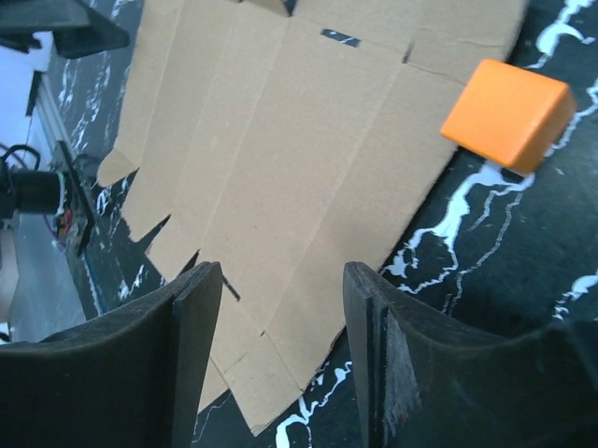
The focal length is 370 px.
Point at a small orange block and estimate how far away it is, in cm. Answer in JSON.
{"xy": [509, 114], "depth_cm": 11.8}
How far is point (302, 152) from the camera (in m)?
0.219
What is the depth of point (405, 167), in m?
0.173
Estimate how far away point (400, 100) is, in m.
0.176
